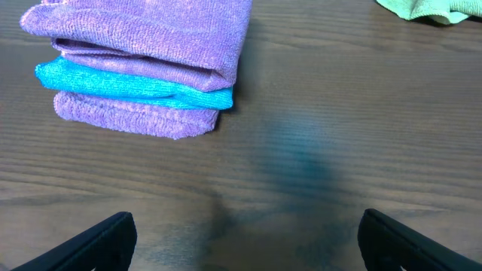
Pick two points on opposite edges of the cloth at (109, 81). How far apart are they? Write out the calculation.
Physical size ≈ 15.7 cm
Edges: (35, 69), (232, 103)
Size in pixels = sqrt((232 - 35)^2 + (103 - 69)^2) = 200 px
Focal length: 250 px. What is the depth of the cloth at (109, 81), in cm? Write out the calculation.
Depth = focal length * physical size / size in pixels = 250 * 15.7 / 200 = 19.6 cm
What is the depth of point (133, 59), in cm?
18.7
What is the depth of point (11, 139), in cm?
22.5
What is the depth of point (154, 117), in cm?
21.6
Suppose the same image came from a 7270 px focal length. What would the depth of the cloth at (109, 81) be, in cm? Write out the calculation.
Depth = focal length * physical size / size in pixels = 7270 * 15.7 / 200 = 570.7 cm
